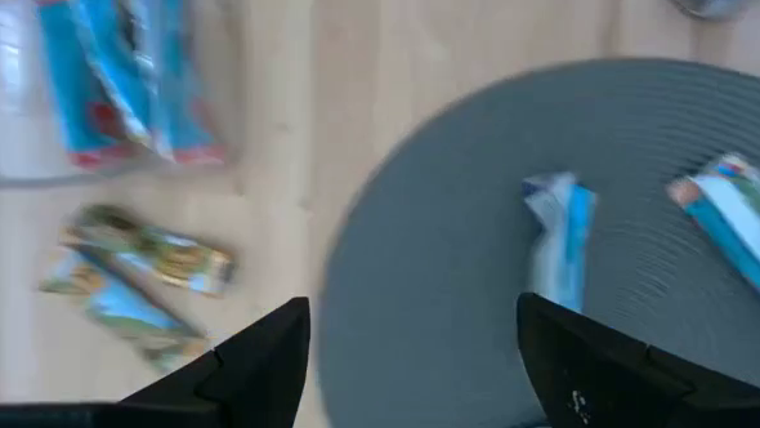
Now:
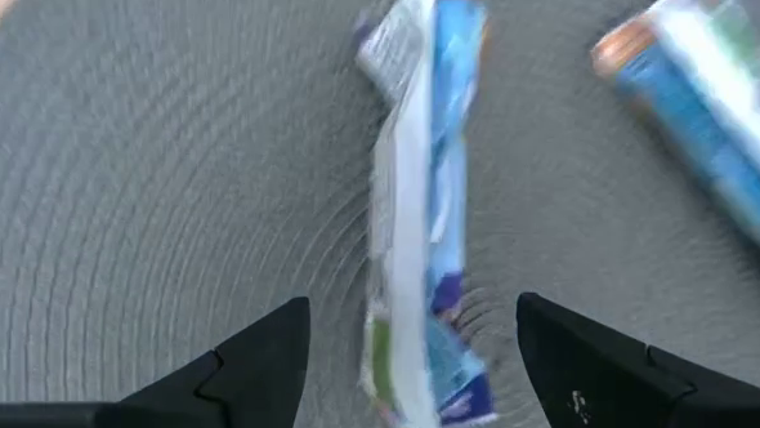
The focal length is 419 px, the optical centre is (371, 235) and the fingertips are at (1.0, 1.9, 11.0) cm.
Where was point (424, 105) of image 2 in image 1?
[561, 239]
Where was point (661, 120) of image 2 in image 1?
[709, 235]
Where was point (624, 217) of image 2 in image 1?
[686, 287]
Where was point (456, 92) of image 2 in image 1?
[579, 230]
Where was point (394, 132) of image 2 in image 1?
[543, 249]
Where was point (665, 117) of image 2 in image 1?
[711, 234]
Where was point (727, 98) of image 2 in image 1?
[745, 230]
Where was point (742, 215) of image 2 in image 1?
out of view
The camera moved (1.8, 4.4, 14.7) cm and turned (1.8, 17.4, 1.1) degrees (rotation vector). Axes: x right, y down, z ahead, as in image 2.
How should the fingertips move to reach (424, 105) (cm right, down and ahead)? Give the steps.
Same point in image 1: (561, 239)
Lens distortion: small
Corrected for the turn = (561, 239) rotated by (-1.8, -17.4, -1.1) degrees = (423, 249)
Parallax in y = 249 − 105 = 144 px
Pixels from centre = 249 − 235 = 14 px
Depth = (focal length × move down − pixels from centre × move ahead) / parallax = (419 × 4.4 − 14 × 14.7) / 144 = (1843.6 − 205.8) / 144 = 1637.8 / 144 = 11.4 cm
Right of the camera = (x − centre x) × depth / focal length = (424 − 371) × 11.4 / 419 = 1.4 cm
Down from the camera = (y − centre y) × depth / focal length = (105 − 235) × 11.4 / 419 = -3.5 cm
Offset = (right, down, depth) − fingertips = (1.4, -3.5, 11.4) − (1.0, 1.9, 11.0) = (0.4, -5.4, 0.4) cm
Would closing now pinch that exact spot? no
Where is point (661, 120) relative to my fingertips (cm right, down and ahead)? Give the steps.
Same point in image 1: (709, 235)
Lens distortion: small
Corrected for the turn = (709, 235) rotated by (-1.8, -17.4, -1.1) degrees = (536, 243)
Parallax in x = 536 − 661 = -125 px
Pixels from centre = 536 − 371 = 165 px
Depth = (focal length × move right − pixels from centre × move ahead) / parallax = (419 × 1.8 − 165 × 14.7) / (-125) = (754.2 − 2425.5) / (-125) = -1671.3 / (-125) = 13.4 cm
Right of the camera = (x − centre x) × depth / focal length = (661 − 371) × 13.4 / 419 = 9.3 cm
Down from the camera = (y − centre y) × depth / focal length = (120 − 235) × 13.4 / 419 = -3.7 cm
Offset = (right, down, depth) − fingertips = (9.3, -3.7, 13.4) − (1.0, 1.9, 11.0) = (8.3, -5.6, 2.4) cm
Would closing now pinch that exact spot? no
